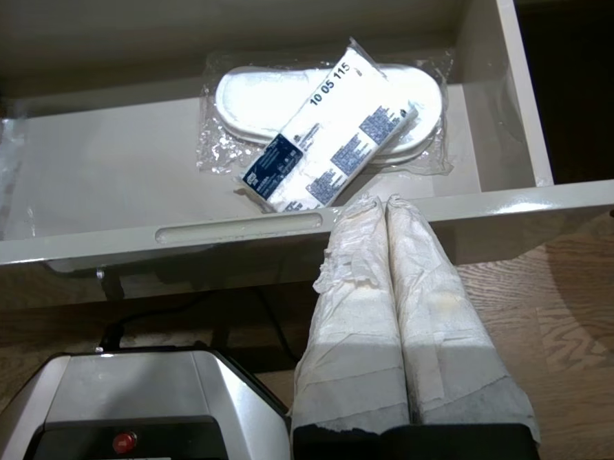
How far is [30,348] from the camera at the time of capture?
0.90 meters

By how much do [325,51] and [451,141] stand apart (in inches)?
7.39

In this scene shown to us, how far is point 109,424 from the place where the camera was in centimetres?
68.7

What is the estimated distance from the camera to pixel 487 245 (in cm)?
36.8

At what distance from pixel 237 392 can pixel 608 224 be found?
75.7cm

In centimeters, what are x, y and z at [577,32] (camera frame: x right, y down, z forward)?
(57.7, -42.3, 89.5)

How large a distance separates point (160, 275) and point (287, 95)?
0.26 m

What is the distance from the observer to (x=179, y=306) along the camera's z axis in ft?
2.92

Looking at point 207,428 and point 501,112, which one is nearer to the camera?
point 501,112

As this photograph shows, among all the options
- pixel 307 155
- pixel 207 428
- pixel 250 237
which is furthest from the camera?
pixel 207 428

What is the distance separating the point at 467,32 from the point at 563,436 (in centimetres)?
71.5

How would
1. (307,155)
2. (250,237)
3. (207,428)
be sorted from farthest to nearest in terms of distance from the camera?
(207,428), (307,155), (250,237)

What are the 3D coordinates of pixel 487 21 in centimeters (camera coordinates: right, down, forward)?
(17.3, -19.9, 41.0)

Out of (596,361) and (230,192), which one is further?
(596,361)

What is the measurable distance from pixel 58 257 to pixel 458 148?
16.23 inches

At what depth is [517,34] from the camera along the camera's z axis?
369mm

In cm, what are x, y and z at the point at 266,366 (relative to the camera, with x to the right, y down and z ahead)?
(-7.4, 25.9, 83.7)

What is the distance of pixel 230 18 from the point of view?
498mm

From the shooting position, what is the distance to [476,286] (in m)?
0.82

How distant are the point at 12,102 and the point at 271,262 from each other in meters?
0.45

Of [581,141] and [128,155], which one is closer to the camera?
[128,155]

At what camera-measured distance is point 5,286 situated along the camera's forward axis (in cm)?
38.5

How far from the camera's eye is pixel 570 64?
0.89m
